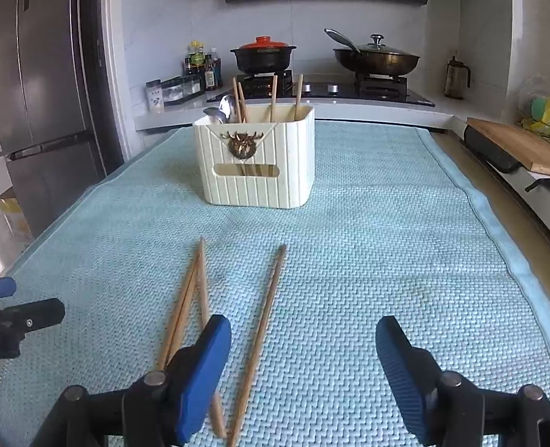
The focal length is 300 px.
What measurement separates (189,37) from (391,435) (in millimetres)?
1563

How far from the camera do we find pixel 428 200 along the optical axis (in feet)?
1.38

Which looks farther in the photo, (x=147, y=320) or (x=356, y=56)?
(x=356, y=56)

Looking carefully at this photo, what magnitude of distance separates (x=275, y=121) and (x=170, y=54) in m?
0.95

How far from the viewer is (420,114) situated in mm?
744

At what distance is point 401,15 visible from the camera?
40.20 inches

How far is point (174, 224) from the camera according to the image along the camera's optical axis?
0.42 m

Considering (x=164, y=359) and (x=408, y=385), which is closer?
(x=408, y=385)

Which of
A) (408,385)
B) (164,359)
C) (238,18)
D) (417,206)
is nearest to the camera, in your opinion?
(408,385)

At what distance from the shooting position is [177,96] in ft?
3.31

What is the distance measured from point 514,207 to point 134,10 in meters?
1.25

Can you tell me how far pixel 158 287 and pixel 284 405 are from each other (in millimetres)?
191

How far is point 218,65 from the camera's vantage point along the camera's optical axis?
1.27 metres

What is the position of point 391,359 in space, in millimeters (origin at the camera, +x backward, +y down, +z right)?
(-88, 46, 39)

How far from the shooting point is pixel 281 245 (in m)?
0.35

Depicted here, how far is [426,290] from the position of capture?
269 mm

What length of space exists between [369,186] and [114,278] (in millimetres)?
398

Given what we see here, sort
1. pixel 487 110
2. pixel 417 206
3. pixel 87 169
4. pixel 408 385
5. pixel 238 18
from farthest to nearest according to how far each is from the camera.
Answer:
pixel 238 18
pixel 87 169
pixel 487 110
pixel 417 206
pixel 408 385

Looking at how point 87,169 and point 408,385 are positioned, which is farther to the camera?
point 87,169

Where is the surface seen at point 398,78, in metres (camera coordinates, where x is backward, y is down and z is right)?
(-0.921, -0.537, 0.435)

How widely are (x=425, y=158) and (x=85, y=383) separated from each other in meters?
0.69

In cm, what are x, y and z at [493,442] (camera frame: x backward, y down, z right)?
(-12.7, 16.0, 15.7)

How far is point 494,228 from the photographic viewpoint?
0.35 m
